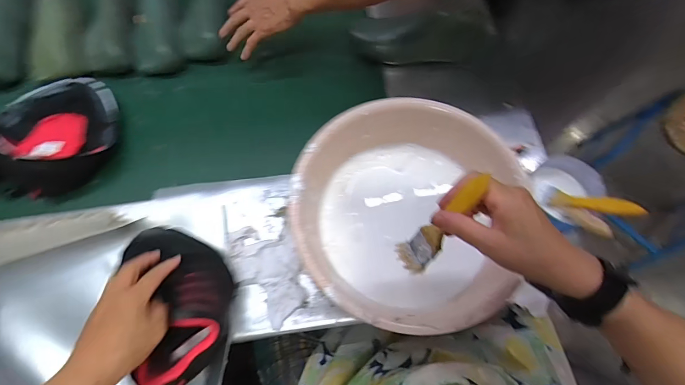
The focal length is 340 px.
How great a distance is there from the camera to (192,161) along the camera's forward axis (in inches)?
27.44

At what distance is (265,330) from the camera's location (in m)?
0.492

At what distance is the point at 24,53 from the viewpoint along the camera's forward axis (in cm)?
68.7

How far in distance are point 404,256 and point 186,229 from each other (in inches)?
13.66

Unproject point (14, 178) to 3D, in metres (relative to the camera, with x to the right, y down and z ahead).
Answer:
(-0.554, -0.025, 0.588)

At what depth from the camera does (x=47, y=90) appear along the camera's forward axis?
0.649 metres

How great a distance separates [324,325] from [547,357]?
34.5cm

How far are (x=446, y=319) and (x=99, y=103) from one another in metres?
0.695

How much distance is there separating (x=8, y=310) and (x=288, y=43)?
63.4 cm

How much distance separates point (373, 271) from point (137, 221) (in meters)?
0.373

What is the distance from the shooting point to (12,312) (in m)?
0.502

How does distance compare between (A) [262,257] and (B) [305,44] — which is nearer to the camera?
(A) [262,257]

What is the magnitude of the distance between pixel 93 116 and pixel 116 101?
0.048 metres

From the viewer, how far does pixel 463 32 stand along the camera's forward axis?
581 millimetres

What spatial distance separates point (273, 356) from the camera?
1.851 ft

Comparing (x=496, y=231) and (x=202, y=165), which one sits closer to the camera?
(x=496, y=231)

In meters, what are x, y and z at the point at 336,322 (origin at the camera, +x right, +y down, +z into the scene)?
(-0.009, 0.186, 0.491)

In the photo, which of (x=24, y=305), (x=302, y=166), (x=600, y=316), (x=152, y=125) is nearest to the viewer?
(x=600, y=316)

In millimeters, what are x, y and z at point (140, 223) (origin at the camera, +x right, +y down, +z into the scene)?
(-315, 48, 541)

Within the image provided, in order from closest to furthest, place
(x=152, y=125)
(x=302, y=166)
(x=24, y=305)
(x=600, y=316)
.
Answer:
(x=600, y=316), (x=302, y=166), (x=24, y=305), (x=152, y=125)

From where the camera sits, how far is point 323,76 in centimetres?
70.1

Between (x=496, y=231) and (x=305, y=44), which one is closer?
(x=496, y=231)

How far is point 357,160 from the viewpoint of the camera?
54.5 cm
